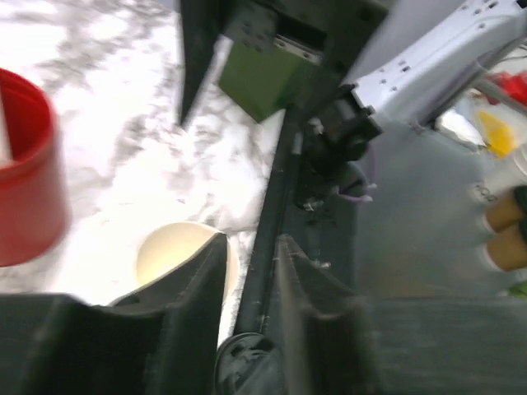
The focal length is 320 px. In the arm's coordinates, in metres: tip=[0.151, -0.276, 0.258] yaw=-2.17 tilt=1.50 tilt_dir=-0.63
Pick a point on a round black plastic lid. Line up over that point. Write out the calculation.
Round black plastic lid: at (249, 368)
Where the gripper would land: (173, 346)
Gap right in the image ≈ 0.084 m
Gap up in the image ≈ -0.017 m
Image right, in the arm's axes = (cos(yaw), sin(yaw)) = (cos(-2.17), sin(-2.17)) = (-0.564, -0.826)
Image up, in the arm's axes = (-sin(yaw), cos(yaw)) = (0.826, -0.564)
Move = gap right × image right + gap up × image up = 0.084 × (-0.564, -0.826) + (-0.017) × (0.826, -0.564) = (-0.061, -0.060) m
New position = tip + move = (0.151, -0.276) + (-0.061, -0.060) = (0.090, -0.336) m
Length of the move = √((-0.061)² + (-0.060)²) = 0.086 m
Lined up before moving (within 0.02 m)? 0.086 ≥ 0.02, so no
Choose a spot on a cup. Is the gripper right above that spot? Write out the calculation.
Cup: at (34, 206)
Where the gripper would land: (173, 346)
Gap right in the image ≈ -0.140 m
Gap up in the image ≈ 0.077 m
Image right, in the arm's axes = (cos(yaw), sin(yaw)) = (cos(-2.17), sin(-2.17)) = (-0.564, -0.826)
Image up, in the arm's axes = (-sin(yaw), cos(yaw)) = (0.826, -0.564)
Move = gap right × image right + gap up × image up = -0.140 × (-0.564, -0.826) + 0.077 × (0.826, -0.564) = (0.143, 0.072) m
New position = tip + move = (0.151, -0.276) + (0.143, 0.072) = (0.294, -0.204) m
Length of the move = √(0.143² + 0.072²) = 0.160 m
Lined up (within 0.02 m)? 0.160 ≥ 0.02, so no
